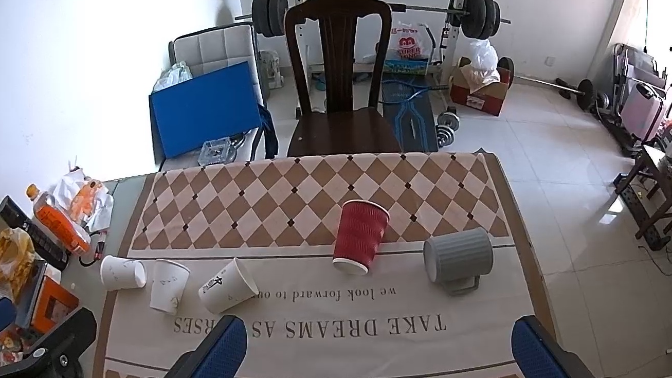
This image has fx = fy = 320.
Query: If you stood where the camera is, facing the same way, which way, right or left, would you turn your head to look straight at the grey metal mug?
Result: Right.
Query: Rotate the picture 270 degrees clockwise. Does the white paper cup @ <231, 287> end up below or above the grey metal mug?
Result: Below.
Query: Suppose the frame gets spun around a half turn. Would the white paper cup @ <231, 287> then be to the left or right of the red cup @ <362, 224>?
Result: Right.
